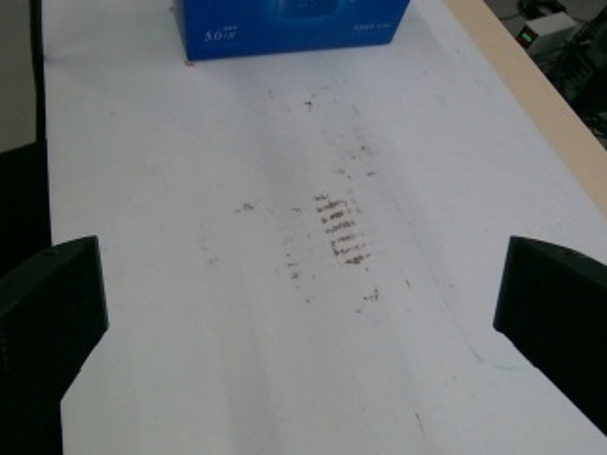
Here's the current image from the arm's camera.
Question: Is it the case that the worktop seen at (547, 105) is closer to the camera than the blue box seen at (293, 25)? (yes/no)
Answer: no

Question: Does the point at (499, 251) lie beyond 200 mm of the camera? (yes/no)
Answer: yes

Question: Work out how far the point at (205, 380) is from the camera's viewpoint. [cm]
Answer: approx. 28.9 cm

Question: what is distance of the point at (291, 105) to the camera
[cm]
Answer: approx. 43.1 cm

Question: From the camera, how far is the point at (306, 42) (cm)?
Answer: approx. 46.2 cm

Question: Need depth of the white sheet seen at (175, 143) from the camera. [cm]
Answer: approx. 38.2 cm

